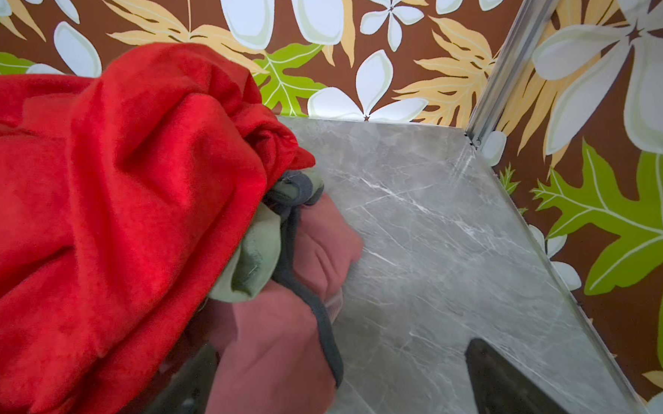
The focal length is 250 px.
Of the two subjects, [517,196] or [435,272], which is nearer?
[435,272]

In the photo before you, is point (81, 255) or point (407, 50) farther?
point (407, 50)

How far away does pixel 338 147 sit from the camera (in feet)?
1.347

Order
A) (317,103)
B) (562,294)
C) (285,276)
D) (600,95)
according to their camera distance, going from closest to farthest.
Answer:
1. (285,276)
2. (562,294)
3. (600,95)
4. (317,103)

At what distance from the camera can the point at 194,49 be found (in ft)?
0.485

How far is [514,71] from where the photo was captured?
41.5 cm

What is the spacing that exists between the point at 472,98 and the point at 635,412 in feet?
1.471

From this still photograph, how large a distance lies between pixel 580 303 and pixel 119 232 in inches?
17.58

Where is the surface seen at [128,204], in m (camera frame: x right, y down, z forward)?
(-0.073, -0.001, 0.094)

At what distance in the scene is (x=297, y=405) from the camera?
0.133 meters

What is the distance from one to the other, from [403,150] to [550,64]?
0.232 metres

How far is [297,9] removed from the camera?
39.0 cm

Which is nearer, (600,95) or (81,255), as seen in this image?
(81,255)

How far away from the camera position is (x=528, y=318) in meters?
0.237

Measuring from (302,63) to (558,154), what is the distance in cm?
41.1

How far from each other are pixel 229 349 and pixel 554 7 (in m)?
0.554

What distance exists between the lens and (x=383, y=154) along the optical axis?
0.405 meters

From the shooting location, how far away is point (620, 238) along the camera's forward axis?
25.9 centimetres

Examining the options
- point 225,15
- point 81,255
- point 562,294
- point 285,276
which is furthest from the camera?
point 225,15

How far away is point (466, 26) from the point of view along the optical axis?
15.68 inches

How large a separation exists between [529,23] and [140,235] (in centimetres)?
53.8

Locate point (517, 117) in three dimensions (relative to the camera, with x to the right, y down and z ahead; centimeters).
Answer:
(31.6, -14.2, 41.9)

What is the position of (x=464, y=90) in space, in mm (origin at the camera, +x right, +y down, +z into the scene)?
(249, -203, 466)
